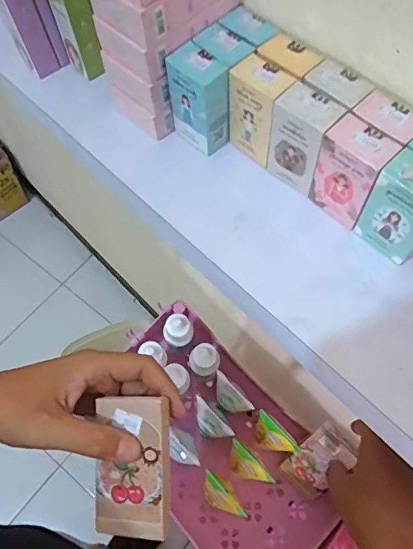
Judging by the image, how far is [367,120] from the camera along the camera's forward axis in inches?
12.97

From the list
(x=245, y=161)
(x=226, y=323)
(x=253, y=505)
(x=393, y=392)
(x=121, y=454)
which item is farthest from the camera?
(x=226, y=323)

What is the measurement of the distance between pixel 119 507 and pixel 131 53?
343 mm

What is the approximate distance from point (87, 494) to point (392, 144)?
1.23 metres

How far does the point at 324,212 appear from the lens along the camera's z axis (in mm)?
391

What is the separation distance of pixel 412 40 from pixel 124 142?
0.26m

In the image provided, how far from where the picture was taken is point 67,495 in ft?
4.00

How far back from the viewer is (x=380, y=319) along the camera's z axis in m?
0.35

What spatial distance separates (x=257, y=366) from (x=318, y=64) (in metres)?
0.68

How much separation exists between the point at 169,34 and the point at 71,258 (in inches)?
47.85

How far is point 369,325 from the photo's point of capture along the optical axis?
0.35 m

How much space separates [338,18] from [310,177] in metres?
0.12

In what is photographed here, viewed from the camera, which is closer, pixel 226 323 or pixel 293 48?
pixel 293 48

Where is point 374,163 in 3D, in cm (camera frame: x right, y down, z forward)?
(11.4, -7.6, 31.3)

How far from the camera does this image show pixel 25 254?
1479 millimetres

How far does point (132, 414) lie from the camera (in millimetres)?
313

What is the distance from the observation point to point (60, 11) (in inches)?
16.29

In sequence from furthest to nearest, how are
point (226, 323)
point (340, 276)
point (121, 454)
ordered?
1. point (226, 323)
2. point (340, 276)
3. point (121, 454)

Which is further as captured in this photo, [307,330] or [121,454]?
[307,330]

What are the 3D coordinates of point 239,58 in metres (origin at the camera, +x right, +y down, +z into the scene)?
(0.026, -0.173, 0.366)

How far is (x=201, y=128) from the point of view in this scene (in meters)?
0.40

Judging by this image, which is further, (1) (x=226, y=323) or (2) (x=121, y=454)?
(1) (x=226, y=323)

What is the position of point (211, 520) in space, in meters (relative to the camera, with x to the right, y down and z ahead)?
(0.005, 0.277, 0.510)
